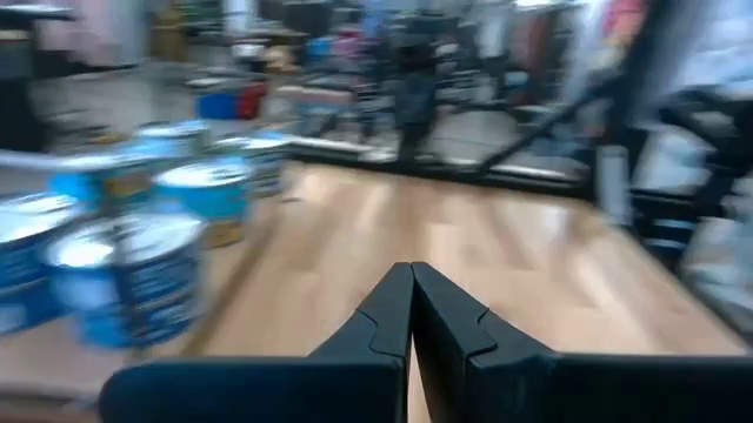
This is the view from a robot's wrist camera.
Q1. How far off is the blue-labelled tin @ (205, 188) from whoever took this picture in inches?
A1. 13.0 inches.

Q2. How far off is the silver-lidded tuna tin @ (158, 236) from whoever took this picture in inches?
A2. 9.7 inches.

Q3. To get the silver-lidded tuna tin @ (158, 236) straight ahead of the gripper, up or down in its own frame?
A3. Down.

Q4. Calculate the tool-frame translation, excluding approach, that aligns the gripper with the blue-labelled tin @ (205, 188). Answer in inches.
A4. 6.4 inches to the left; 1.4 inches down.

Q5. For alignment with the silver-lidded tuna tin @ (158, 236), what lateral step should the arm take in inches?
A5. 6.1 inches to the left.

